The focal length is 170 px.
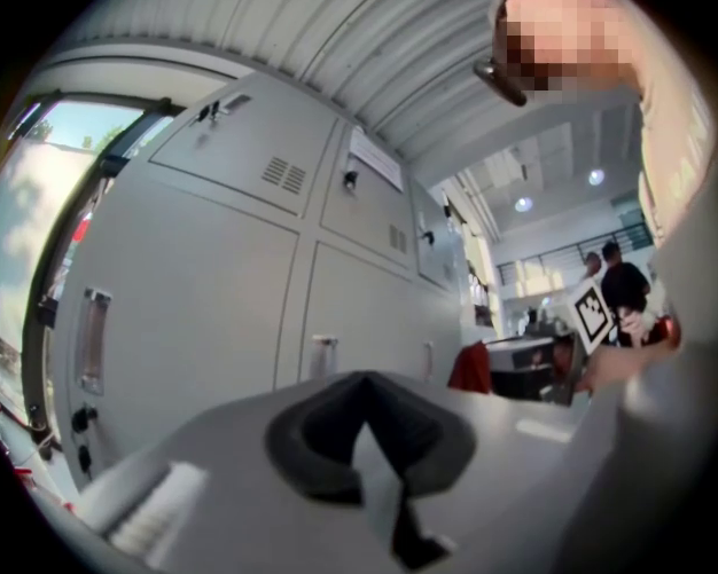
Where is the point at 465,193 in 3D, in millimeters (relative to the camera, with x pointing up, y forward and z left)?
(2622, 3984, -2940)

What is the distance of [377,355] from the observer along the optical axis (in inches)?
11.78

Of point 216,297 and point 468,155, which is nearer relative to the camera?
point 216,297

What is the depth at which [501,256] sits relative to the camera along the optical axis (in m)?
4.733

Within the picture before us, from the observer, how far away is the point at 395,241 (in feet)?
1.356

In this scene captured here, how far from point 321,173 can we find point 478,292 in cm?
455.6

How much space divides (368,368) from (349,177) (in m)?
0.373

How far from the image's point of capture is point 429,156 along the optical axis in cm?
132.5

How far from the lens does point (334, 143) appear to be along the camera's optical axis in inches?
13.94

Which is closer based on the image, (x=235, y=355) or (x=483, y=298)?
(x=235, y=355)

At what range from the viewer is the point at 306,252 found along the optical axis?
255 millimetres

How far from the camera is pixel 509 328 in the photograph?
4028mm

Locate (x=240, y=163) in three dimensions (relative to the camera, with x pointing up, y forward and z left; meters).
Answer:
(0.194, 0.205, 0.187)

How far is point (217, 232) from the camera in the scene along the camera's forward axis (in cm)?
17.6

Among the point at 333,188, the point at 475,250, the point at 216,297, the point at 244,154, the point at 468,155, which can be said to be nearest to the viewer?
the point at 216,297

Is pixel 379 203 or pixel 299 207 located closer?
pixel 299 207

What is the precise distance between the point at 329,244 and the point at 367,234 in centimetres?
10.3

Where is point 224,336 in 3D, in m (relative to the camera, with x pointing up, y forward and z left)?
(-0.056, 0.163, 0.152)

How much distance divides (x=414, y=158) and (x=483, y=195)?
432.7 cm

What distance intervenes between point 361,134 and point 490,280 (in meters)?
5.791

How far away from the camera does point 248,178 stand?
0.211m

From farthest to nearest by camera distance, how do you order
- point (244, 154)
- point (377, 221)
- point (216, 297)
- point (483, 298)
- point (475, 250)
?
1. point (475, 250)
2. point (483, 298)
3. point (377, 221)
4. point (244, 154)
5. point (216, 297)

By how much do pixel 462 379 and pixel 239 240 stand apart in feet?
0.990
